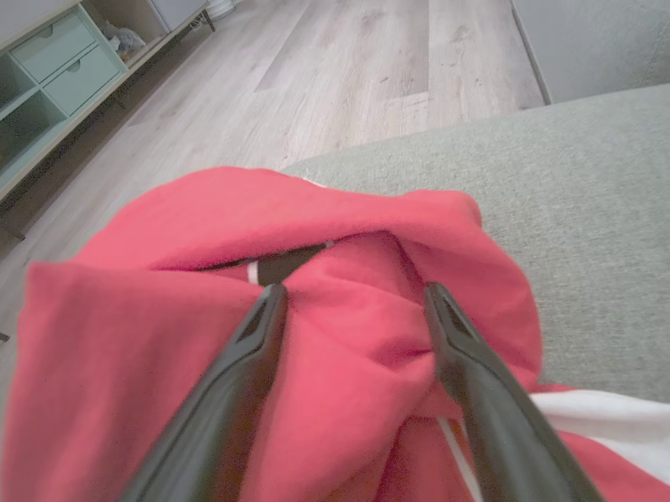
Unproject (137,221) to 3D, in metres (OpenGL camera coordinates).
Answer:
(-0.074, 0.011, -0.131)

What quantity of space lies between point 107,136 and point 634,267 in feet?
6.83

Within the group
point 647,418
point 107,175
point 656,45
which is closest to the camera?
point 647,418

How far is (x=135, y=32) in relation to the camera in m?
2.02

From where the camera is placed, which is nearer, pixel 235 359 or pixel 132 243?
pixel 235 359

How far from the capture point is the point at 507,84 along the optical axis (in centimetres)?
90.9

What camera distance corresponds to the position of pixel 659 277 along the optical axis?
0.14 m

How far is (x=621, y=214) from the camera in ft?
0.53

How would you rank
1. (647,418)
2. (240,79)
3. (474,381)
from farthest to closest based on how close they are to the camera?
(240,79) → (647,418) → (474,381)

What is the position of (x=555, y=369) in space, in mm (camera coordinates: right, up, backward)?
(88, -47, -128)

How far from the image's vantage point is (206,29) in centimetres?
246.8

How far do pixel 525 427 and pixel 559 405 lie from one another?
2.50 inches

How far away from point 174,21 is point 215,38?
0.886 feet

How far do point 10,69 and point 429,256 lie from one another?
1.89 m

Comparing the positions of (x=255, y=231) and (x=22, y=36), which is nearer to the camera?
(x=255, y=231)

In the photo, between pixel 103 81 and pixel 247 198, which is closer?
pixel 247 198

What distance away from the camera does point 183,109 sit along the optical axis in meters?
1.59

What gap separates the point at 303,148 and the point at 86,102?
117.9 centimetres

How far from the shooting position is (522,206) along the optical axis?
0.19 meters

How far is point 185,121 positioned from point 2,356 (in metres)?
1.04

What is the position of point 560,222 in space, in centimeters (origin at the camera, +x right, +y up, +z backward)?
(11.8, 1.5, -17.1)

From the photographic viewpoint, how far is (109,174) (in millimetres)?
1413

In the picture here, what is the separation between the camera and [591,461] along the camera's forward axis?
95 millimetres
